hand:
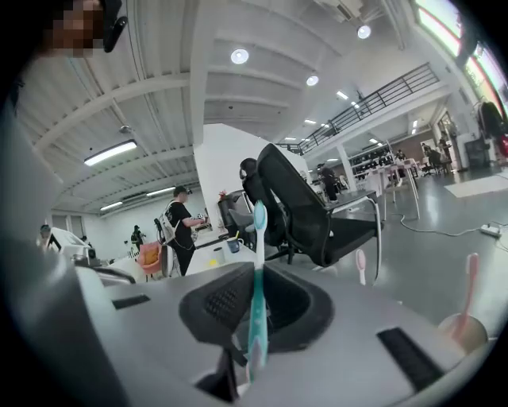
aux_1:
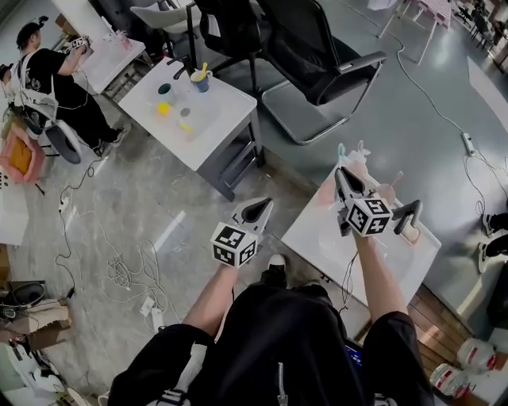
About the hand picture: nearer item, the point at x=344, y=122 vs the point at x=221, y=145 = The point at x=221, y=145.
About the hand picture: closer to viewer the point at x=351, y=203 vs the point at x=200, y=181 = The point at x=351, y=203.
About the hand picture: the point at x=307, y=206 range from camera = 0.56 meters.
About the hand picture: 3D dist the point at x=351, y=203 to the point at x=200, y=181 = 2.51 meters.
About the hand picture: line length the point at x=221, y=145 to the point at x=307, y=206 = 3.16 meters.
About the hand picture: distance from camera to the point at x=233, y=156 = 3.13 meters.
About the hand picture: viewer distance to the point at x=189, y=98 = 1.22 meters.
